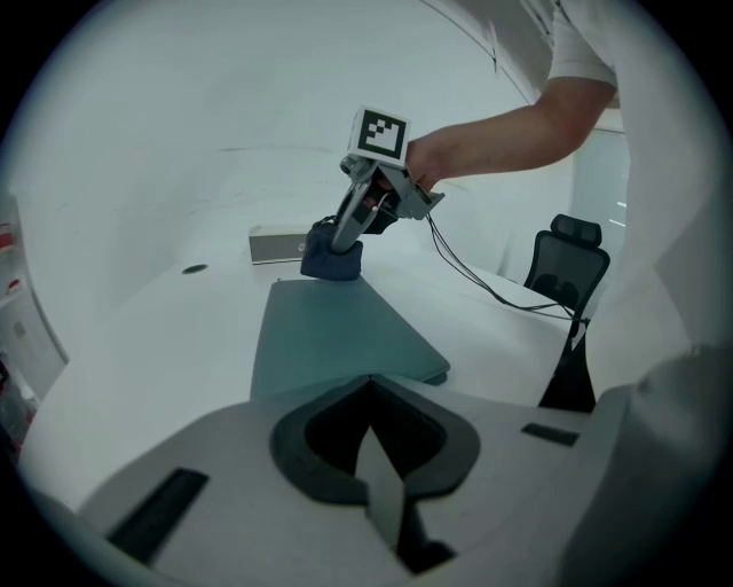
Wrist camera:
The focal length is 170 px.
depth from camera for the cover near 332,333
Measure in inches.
6.3
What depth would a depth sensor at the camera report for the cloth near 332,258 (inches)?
9.1
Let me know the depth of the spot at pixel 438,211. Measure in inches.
27.8
